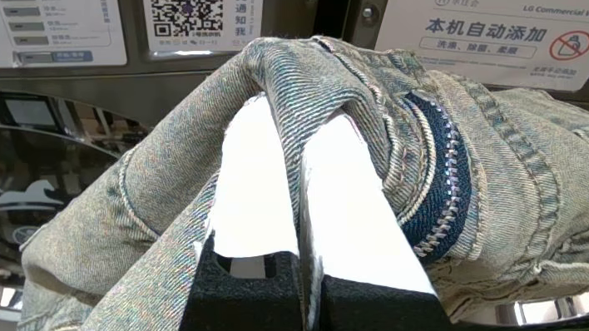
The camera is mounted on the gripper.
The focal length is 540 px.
Guess how far the spot at 145,17 is from the lens. I need it in cm. No need to be exact. Tell me briefly. The depth is 44 cm.
Guess how far the spot at 34,57 is from the lens. I need it in cm. No need to be exact. Tell me briefly. The depth is 45 cm.
Guess how far the spot at 91,156 is from the lens. I need it in cm. No need to be exact. Tell me briefly. The depth is 60 cm.
Guess how far the spot at 163,6 is from the lens. I need it in cm. No need to be exact. Tell me briefly. The depth is 44 cm.
Guess how far the spot at 113,135 is from the lens. I need it in cm. No need to be exact. Tell me briefly. The depth is 56 cm.
Guess how far the spot at 12,26 is from the lens. I need it in cm. No need to be exact. Tell me briefly. The depth is 42 cm.
Next, the distance between the spot at 12,26 and the spot at 113,135. I need it in cm. No need to be exact. Tell me briefly. Approximately 17 cm.
What's the distance to the spot at 381,18 from the camera position (cm)? No need to be exact. Tell me briefly. It's roughly 46 cm from the lens.
